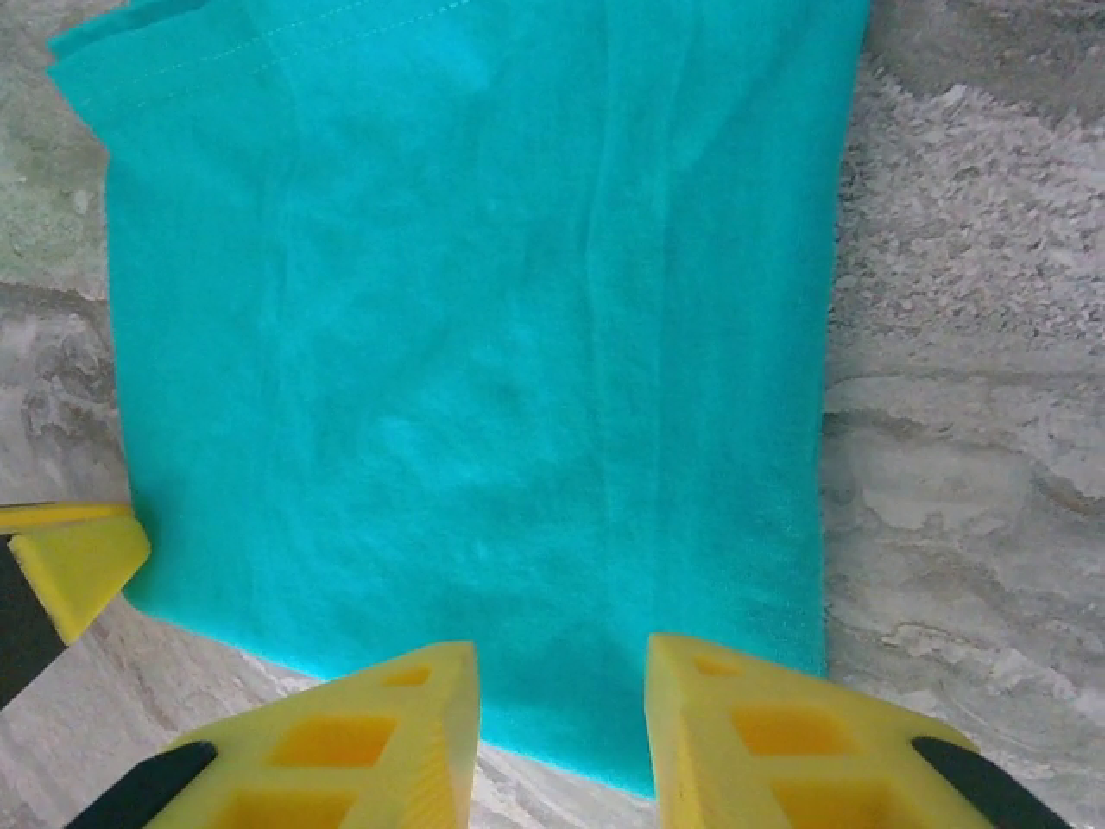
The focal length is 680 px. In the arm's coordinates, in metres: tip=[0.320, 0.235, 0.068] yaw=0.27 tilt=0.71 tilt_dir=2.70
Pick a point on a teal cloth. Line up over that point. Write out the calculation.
Teal cloth: pixel (473, 268)
Where the gripper would land: (688, 593)
Offset right in the picture ≈ -0.048 m
Offset up in the picture ≈ 0.068 m
Picture right, in the arm's axes = (cos(yaw), sin(yaw)) = (cos(0.27), sin(0.27)) = (0.964, 0.267)
Picture up, in the arm's axes = (-sin(yaw), cos(yaw)) = (-0.267, 0.964)
Move = offset right × picture right + offset up × picture up = -0.048 × (0.964, 0.267) + 0.068 × (-0.267, 0.964) = (-0.064, 0.053) m
Target = tip + move = (0.320, 0.235) + (-0.064, 0.053) = (0.256, 0.288) m
Distance to move = √((-0.064)² + 0.053²) = 0.083 m
Already lined up (within 0.02 m)? 0.083 ≥ 0.02, so no
